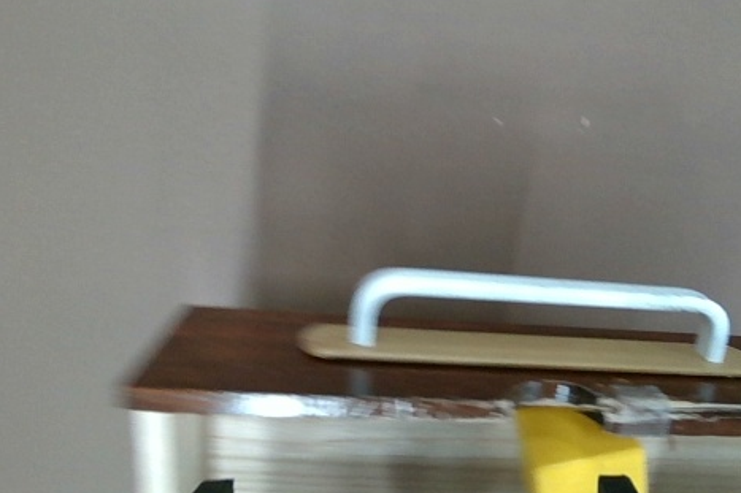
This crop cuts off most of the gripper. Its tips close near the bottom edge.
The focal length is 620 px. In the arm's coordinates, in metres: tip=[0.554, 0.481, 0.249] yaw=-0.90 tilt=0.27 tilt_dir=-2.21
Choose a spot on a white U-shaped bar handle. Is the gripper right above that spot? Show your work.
White U-shaped bar handle: pixel (537, 298)
Going straight down, the gripper lands at: (407, 215)
Error right in the image ≈ 0.053 m
Error up in the image ≈ 0.006 m (measured in the arm's xy plane; from this camera angle, the point appears below the landing spot)
Image right, in the arm's axes = (cos(yaw), sin(yaw)) = (cos(-0.90), sin(-0.90)) = (0.622, -0.783)
Image up, in the arm's axes = (-sin(yaw), cos(yaw)) = (0.783, 0.622)
Move = error right × image right + error up × image up = 0.053 × (0.622, -0.783) + 0.006 × (0.783, 0.622) = (0.038, -0.038) m
New position = tip + move = (0.554, 0.481) + (0.038, -0.038) = (0.592, 0.443) m
Distance to move = √(0.038² + (-0.038)²) = 0.054 m
Lined up (within 0.02 m)? 0.054 ≥ 0.02, so no
